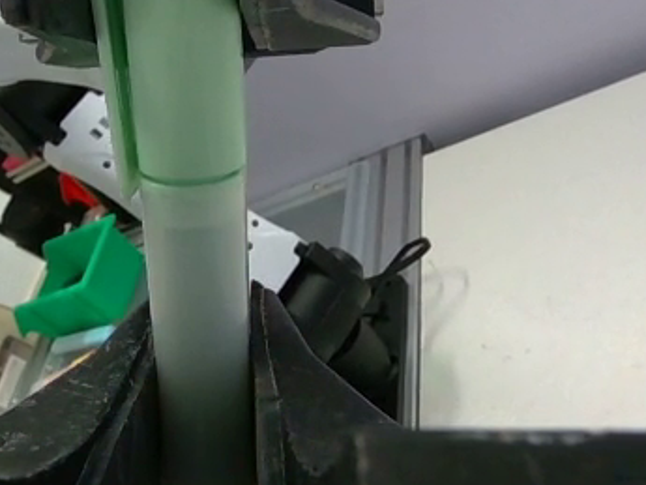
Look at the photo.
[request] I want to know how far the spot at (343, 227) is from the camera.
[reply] 79.4 centimeters
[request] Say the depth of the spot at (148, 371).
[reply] 10.2 centimeters
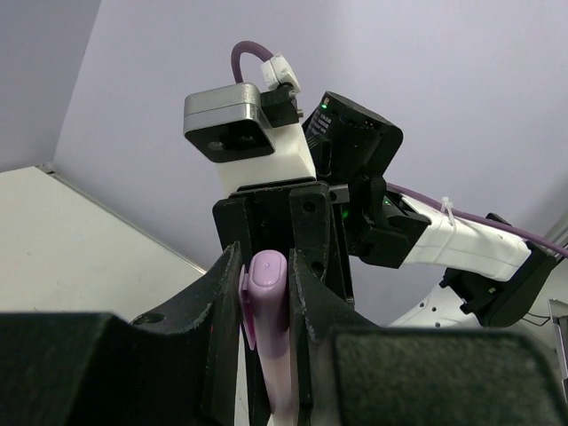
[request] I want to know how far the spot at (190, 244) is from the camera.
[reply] 82.9 centimeters
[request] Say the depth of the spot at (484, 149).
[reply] 66.8 centimeters
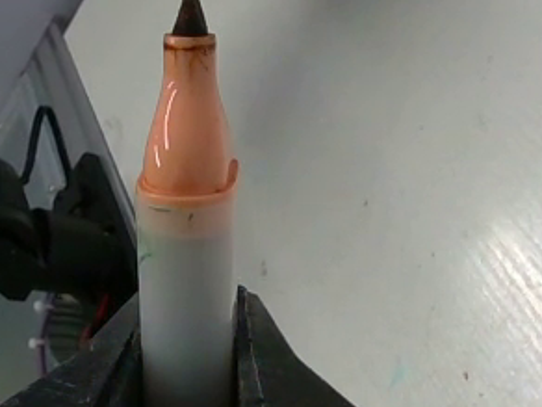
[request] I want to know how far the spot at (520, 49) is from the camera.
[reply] 35.9 centimeters
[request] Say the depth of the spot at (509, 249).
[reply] 34.3 centimeters
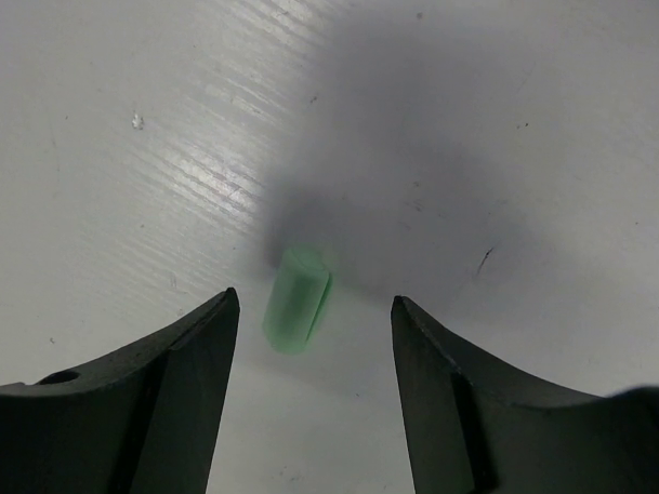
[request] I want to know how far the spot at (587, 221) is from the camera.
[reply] 16.2 centimeters
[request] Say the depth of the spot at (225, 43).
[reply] 14.2 centimeters
